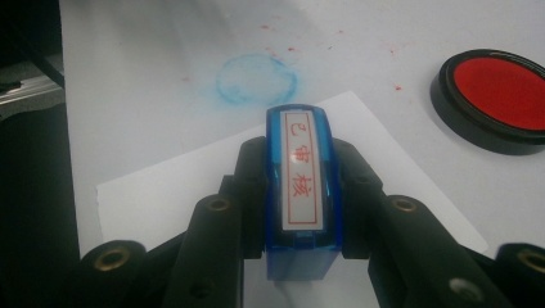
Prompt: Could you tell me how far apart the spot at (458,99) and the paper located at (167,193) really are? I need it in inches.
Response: 6 in

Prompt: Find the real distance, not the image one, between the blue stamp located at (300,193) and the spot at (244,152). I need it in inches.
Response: 1 in

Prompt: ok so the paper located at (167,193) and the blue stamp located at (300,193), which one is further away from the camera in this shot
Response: the paper

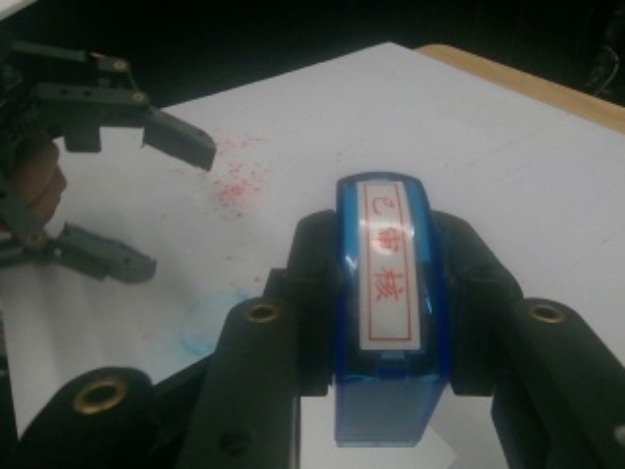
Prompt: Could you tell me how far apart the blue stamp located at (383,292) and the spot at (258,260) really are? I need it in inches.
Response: 8 in

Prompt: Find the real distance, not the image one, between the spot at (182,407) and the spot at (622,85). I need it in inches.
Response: 80 in

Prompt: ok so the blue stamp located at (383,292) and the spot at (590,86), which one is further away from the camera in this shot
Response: the spot at (590,86)

